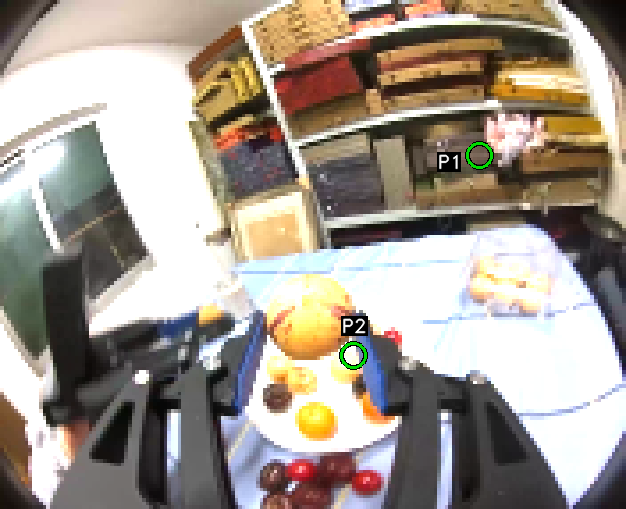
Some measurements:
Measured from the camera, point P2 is 288 millimeters away.
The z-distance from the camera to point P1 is 879 millimeters.
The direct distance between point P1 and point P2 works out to 1164 millimeters.
